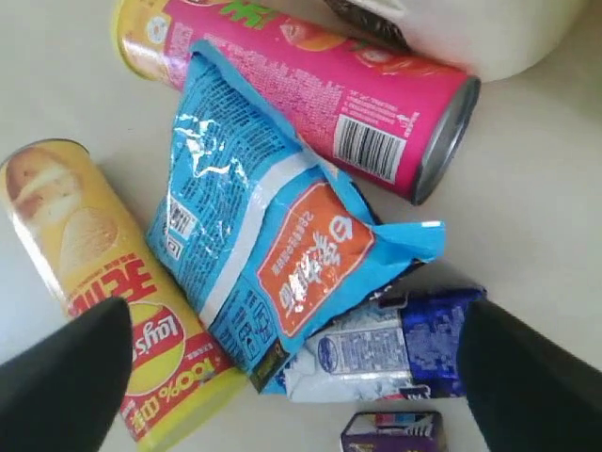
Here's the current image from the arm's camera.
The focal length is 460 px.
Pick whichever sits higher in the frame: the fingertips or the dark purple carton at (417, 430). The fingertips are higher in the frame.
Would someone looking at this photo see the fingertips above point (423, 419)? Yes.
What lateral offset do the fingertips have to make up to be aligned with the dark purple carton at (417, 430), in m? From here, 0.060 m to the right.
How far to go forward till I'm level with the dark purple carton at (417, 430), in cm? Around 7.8 cm forward.
